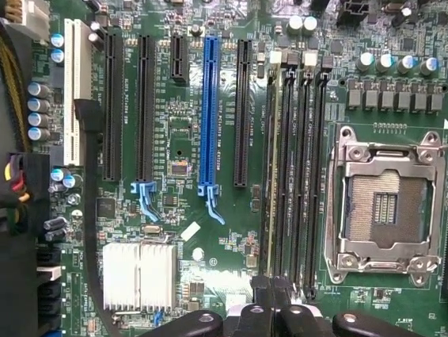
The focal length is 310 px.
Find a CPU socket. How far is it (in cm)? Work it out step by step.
Location: (388, 201)
Endpoints: (381, 272), (388, 144)
Size in the image = √((388 - 381)² + (272 - 144)²) = 128 px
True size ≈ 8.3 cm
Distance from the camera = focal length × true size / size in the image = 310 × 8.3 / 128 = 20.1 cm
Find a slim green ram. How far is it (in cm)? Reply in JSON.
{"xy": [275, 178], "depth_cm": 20.2}
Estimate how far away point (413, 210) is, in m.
0.203
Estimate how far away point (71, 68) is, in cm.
18.4
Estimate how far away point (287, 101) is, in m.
0.198
